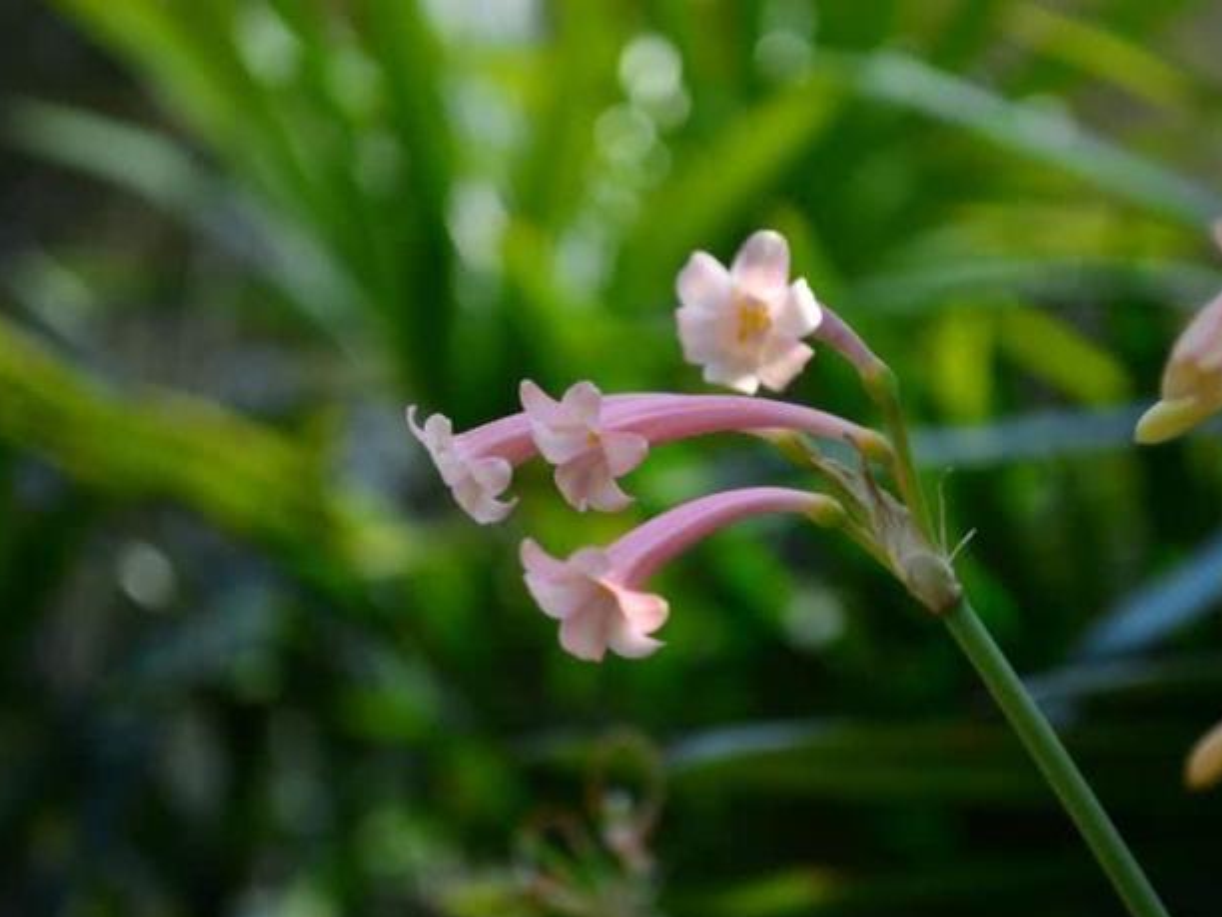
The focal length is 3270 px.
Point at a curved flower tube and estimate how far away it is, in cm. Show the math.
Position in the image: (600, 440)
Edge pixels: (436, 460), (879, 436)
Apparent size = sqrt((879 - 436)^2 + (460 - 436)^2) = 444 px
Real size: about 4.9 cm
Distance = focal length * real size / apparent size = 3270 * 4.9 / 444 = 36.1 cm
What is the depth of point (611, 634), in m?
0.36
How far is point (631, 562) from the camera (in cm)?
36.4
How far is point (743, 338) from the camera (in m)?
0.35
